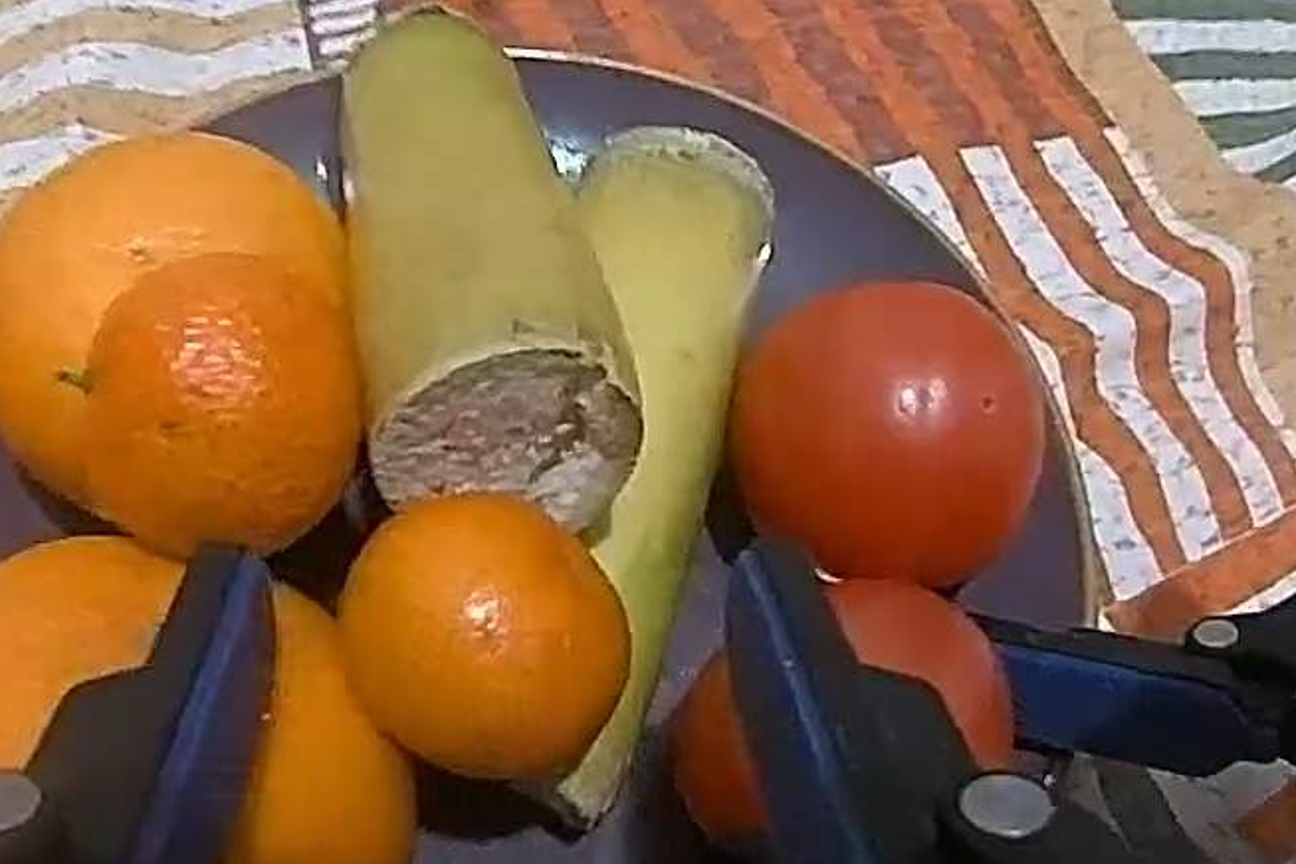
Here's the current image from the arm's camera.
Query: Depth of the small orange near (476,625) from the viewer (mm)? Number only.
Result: 128
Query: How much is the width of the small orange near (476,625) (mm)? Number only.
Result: 34
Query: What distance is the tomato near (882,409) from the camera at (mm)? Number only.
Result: 170
